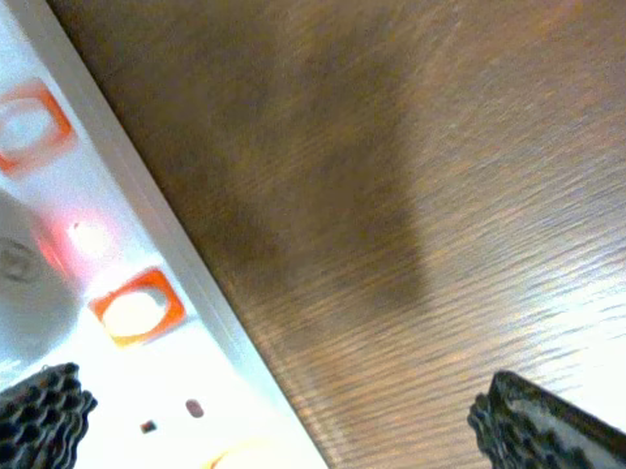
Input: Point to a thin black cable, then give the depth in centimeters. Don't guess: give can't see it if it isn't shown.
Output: can't see it
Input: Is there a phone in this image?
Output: Nope
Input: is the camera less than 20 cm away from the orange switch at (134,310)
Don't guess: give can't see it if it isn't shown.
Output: Yep
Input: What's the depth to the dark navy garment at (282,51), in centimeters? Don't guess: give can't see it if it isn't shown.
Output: can't see it
